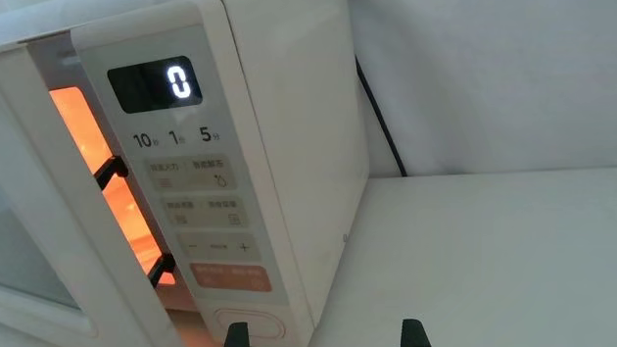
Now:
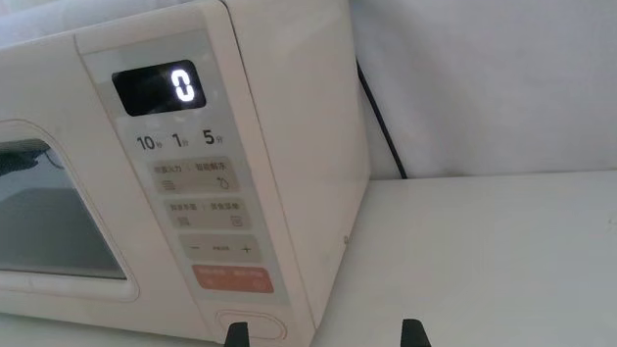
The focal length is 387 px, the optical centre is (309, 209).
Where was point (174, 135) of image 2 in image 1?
[171, 133]
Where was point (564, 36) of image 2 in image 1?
[564, 33]
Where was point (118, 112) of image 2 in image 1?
[115, 109]
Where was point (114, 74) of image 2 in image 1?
[109, 71]
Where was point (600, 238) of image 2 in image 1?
[601, 236]
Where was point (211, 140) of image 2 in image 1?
[207, 137]
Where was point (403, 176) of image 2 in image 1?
[403, 174]
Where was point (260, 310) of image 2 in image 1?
[258, 309]
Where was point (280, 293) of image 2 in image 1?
[278, 292]
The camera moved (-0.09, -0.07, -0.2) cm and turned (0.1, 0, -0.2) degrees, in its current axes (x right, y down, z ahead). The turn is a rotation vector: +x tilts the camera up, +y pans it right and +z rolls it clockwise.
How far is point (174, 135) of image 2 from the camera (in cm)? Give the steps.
Same point in image 1: (171, 133)
Lens distortion: small
Corrected for the turn = (171, 133) rotated by (-0.1, 0, 0.2) degrees = (171, 133)
Disparity in x = 171 − 174 = -3 px, too small to triangulate
Depth ≈ 21.4 cm
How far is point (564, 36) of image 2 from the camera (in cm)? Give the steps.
Same point in image 1: (564, 33)
Lens distortion: small
Corrected for the turn = (564, 33) rotated by (-0.1, 0, 0.2) degrees = (564, 35)
Disparity in y = 35 − 36 = -1 px, too small to triangulate
Depth ≈ 38.5 cm
